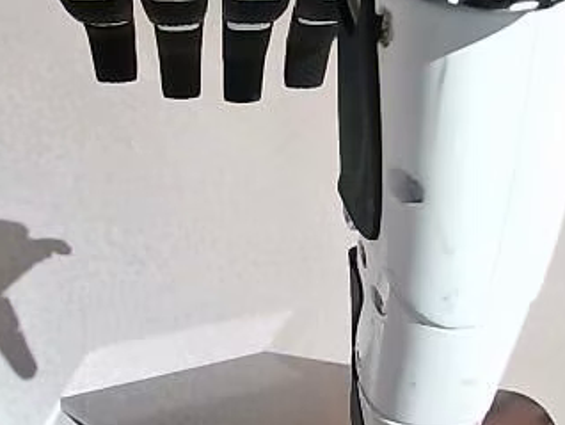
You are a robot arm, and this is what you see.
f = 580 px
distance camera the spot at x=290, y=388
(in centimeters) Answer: 54.0 cm
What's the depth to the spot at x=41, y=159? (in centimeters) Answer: 64.8 cm
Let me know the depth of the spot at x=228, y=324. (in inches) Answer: 28.3 in
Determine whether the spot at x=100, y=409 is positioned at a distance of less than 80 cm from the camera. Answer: Yes
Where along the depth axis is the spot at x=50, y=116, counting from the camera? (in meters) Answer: 0.668 m
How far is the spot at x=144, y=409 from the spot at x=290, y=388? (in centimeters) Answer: 12.9 cm
